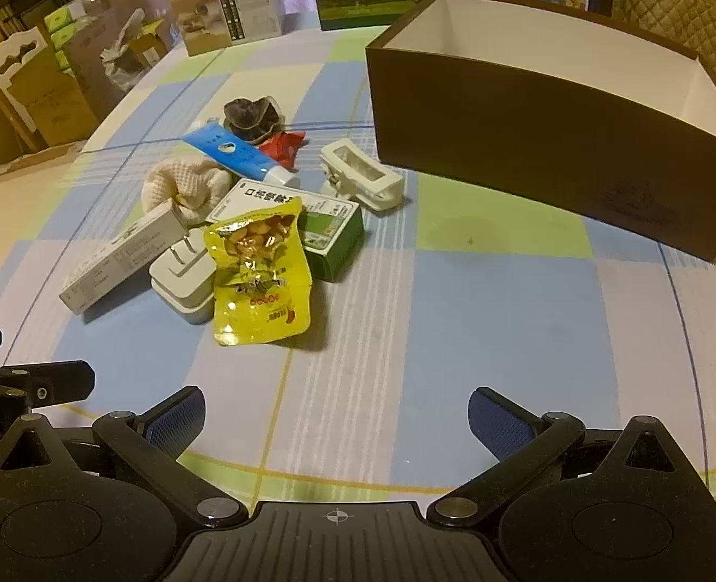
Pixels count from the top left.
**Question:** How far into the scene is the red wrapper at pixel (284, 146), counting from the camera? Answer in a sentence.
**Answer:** From the look of it, the red wrapper at pixel (284, 146) is 38.1 centimetres from the camera.

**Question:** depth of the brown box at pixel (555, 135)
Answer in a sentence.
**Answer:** In camera coordinates, the brown box at pixel (555, 135) has a depth of 26.8 centimetres.

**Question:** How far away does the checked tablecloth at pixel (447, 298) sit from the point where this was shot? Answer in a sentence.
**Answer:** The checked tablecloth at pixel (447, 298) lies at roughly 28.3 centimetres from the camera.

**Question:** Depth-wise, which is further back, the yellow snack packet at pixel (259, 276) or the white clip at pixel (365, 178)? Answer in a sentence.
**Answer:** Depth comparison of the yellow snack packet at pixel (259, 276) and the white clip at pixel (365, 178): the farther is the white clip.

